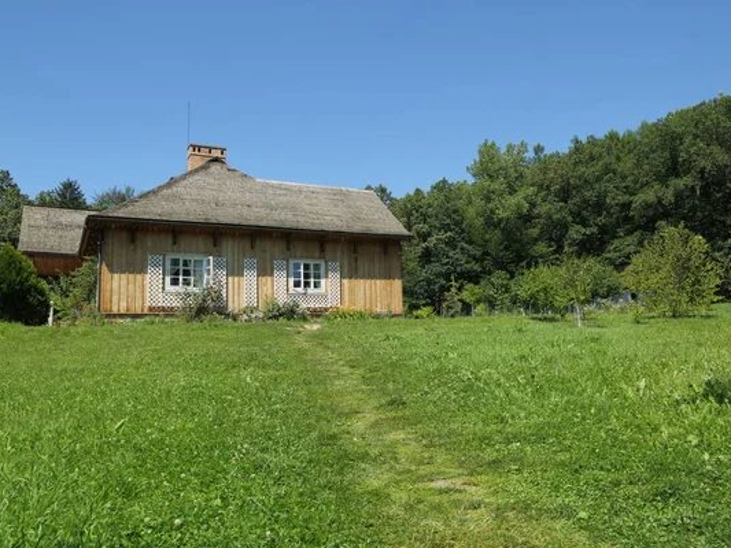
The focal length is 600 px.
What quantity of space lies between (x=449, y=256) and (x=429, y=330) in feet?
117

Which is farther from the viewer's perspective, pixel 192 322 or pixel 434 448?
pixel 192 322

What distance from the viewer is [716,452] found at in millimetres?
4854

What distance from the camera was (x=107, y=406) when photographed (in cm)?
696

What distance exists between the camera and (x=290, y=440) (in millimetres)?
5993

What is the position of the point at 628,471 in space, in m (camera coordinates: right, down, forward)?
(2.08, 1.56, 4.67)

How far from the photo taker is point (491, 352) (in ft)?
34.9

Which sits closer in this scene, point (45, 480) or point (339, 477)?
point (45, 480)

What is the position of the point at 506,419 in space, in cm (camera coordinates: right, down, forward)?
(155, 160, 652)

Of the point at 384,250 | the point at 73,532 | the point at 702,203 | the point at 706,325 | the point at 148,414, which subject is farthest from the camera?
the point at 702,203

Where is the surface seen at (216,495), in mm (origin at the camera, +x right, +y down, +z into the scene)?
(-1053, 1563, 4233)

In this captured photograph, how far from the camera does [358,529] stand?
3998 mm

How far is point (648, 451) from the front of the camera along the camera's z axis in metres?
5.04

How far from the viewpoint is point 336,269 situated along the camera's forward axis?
24.4 metres

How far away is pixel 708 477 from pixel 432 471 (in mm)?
2142

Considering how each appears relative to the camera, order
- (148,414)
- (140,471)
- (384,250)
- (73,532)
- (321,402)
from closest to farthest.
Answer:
1. (73,532)
2. (140,471)
3. (148,414)
4. (321,402)
5. (384,250)

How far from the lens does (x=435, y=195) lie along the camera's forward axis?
56879 millimetres

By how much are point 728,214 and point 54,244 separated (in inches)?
1885

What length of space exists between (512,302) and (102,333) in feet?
54.9

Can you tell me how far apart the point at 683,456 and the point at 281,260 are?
65.4ft

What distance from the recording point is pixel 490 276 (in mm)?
51982

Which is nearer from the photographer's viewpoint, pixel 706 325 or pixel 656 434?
pixel 656 434

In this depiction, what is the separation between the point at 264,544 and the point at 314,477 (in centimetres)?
138
